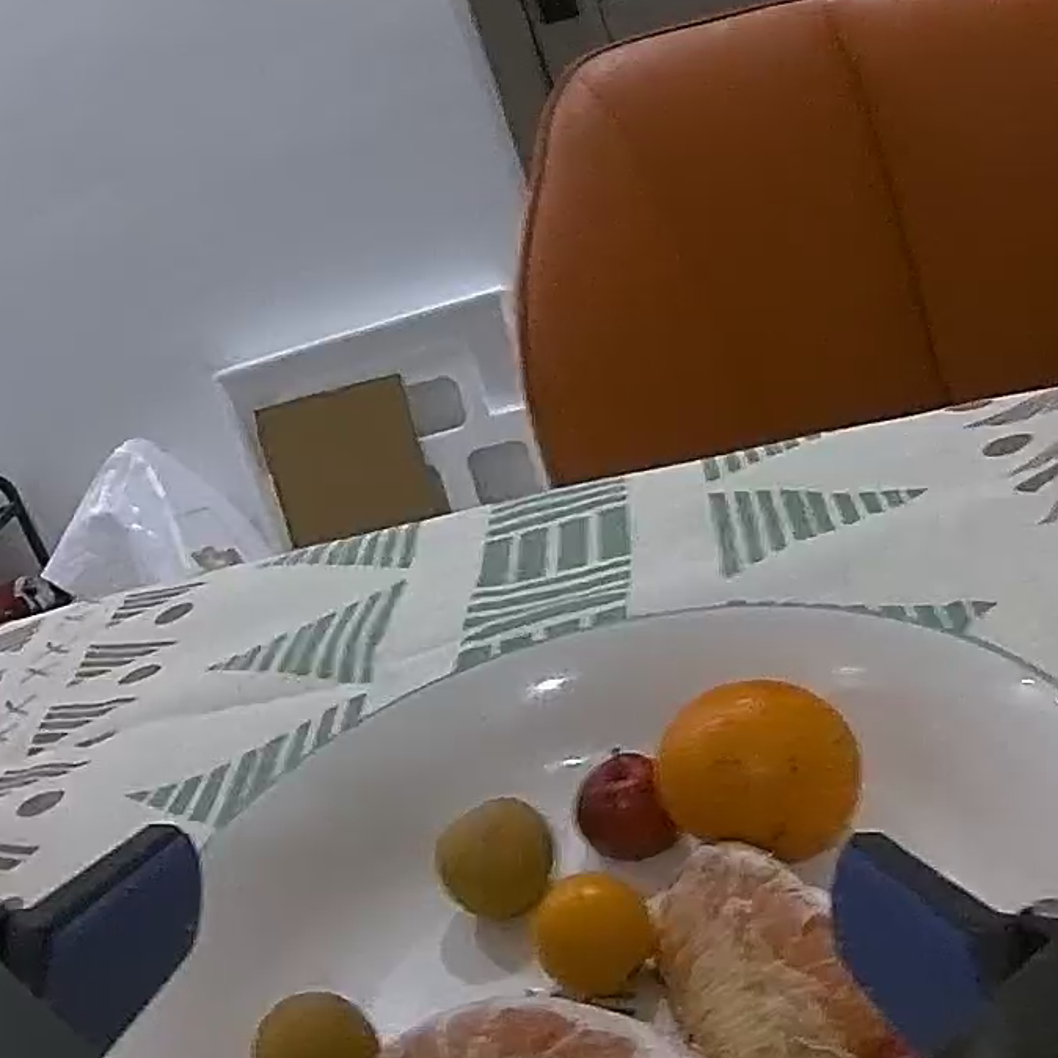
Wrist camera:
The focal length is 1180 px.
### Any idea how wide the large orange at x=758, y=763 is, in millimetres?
44

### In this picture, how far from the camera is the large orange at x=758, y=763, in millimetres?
232

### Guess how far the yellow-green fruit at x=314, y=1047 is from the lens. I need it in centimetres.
21.5

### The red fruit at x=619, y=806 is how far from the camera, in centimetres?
25.7

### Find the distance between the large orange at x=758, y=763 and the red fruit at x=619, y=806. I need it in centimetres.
3.8

